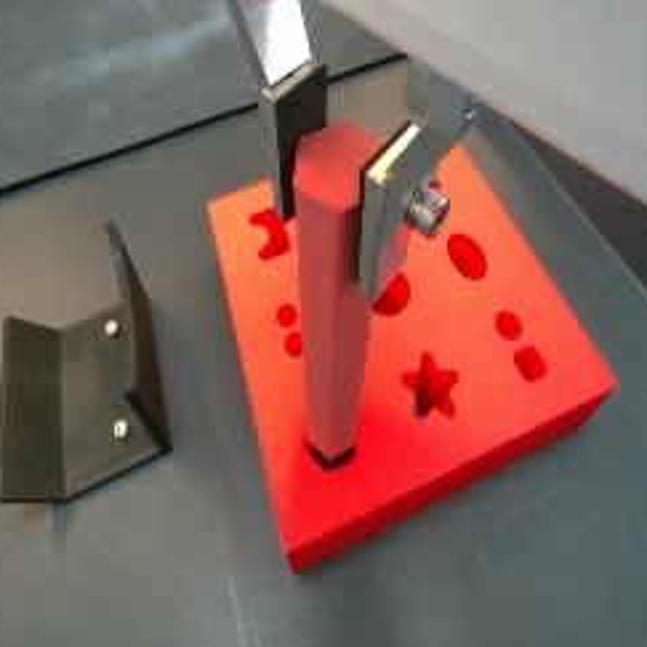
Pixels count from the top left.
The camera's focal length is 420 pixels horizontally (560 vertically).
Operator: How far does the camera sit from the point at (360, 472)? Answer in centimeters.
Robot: 24.9 centimeters.
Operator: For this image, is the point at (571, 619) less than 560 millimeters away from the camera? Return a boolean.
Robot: True
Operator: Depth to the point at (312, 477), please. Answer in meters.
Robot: 0.249 meters.
